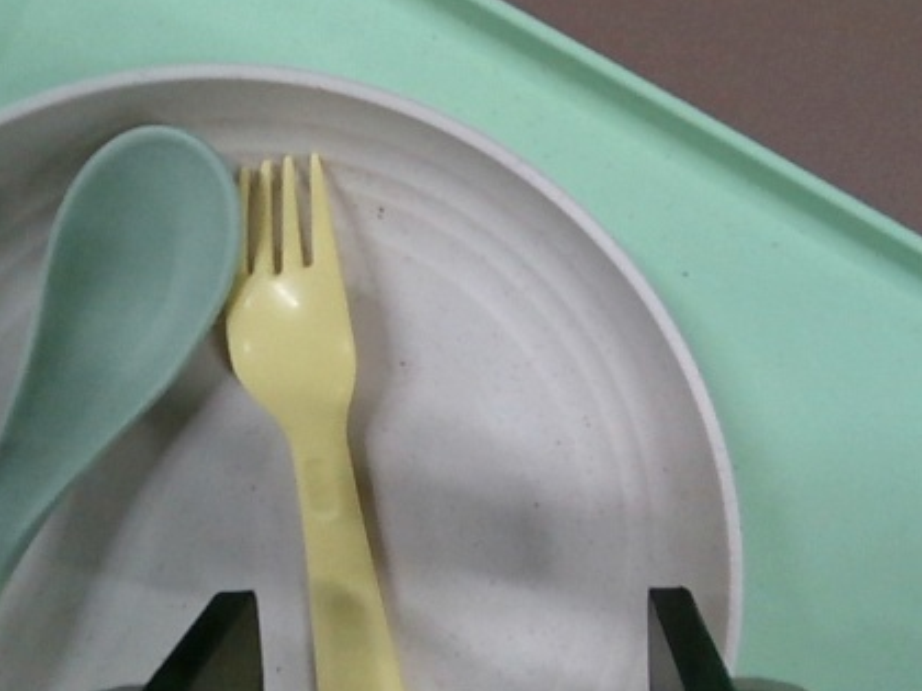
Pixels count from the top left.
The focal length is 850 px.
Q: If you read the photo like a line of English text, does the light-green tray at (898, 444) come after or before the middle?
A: after
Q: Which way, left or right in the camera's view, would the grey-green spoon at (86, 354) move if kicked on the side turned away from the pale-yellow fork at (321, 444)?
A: right
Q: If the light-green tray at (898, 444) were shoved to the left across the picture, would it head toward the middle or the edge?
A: the middle
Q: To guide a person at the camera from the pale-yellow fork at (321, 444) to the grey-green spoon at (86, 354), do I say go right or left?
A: left
